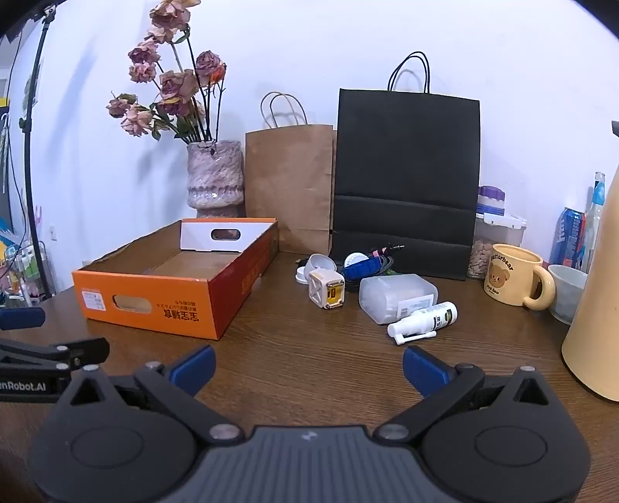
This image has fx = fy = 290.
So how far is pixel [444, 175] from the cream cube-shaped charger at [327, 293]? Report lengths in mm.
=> 292 mm.
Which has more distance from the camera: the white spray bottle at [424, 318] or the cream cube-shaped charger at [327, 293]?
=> The cream cube-shaped charger.
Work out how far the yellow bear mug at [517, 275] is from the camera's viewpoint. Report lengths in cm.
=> 36.3 cm.
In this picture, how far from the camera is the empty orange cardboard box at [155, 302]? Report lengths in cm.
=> 28.6 cm.
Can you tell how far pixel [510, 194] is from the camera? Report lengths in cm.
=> 49.1 cm.
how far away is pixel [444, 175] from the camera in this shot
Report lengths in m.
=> 0.431 m.
